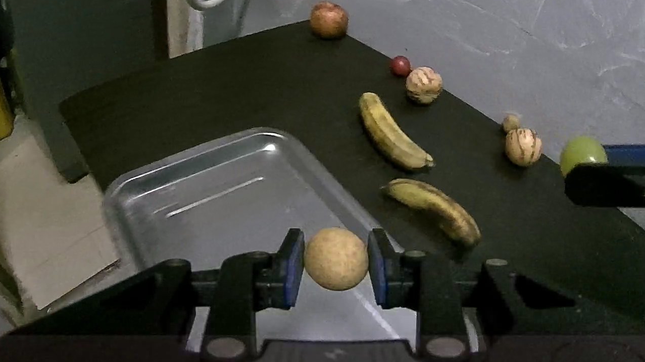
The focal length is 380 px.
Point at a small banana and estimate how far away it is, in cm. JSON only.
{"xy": [420, 195], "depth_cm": 35.9}
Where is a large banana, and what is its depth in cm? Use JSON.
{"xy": [392, 141], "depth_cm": 40.5}
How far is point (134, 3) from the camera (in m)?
1.00
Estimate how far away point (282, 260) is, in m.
0.12
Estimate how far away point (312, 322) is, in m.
0.27
